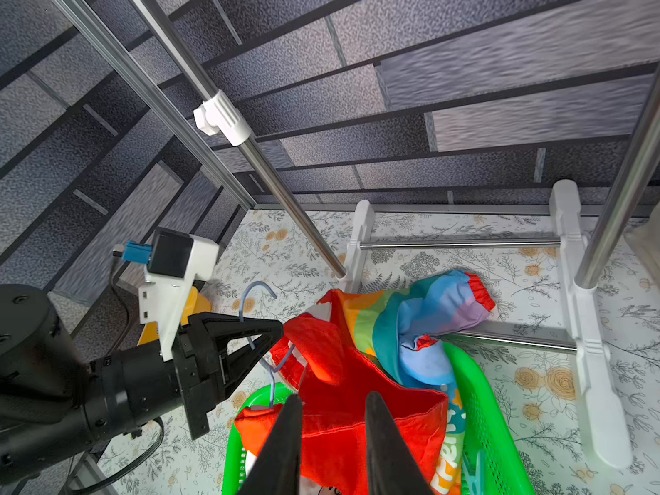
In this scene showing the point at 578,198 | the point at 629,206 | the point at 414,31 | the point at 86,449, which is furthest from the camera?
the point at 578,198

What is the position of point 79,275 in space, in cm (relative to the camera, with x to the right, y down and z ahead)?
(-55.2, 5.8, 61.3)

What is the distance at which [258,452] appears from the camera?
0.219 feet

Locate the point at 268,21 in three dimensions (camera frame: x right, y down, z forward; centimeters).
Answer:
(-10.2, -35.1, 46.5)

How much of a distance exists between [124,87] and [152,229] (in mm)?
317

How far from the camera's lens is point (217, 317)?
264 mm

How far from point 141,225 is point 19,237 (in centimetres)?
21.4

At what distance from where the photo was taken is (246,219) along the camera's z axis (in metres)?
0.909

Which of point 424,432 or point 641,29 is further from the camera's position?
point 641,29

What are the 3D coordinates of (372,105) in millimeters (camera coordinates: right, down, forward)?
(80, -245, 520)

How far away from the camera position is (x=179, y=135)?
0.759 meters

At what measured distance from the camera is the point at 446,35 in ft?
1.292

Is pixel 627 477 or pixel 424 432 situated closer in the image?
pixel 424 432

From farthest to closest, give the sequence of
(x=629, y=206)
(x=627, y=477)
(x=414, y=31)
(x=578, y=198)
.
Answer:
(x=578, y=198) → (x=414, y=31) → (x=627, y=477) → (x=629, y=206)

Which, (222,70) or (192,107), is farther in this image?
(192,107)

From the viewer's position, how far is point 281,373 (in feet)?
1.177

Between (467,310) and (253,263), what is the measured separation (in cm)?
54.5

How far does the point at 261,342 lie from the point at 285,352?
0.088 meters

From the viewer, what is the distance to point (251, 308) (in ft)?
2.256

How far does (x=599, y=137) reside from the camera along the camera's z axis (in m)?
0.418

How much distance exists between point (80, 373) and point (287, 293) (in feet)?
1.581

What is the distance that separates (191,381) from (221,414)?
436mm

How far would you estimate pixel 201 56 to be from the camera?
570 mm
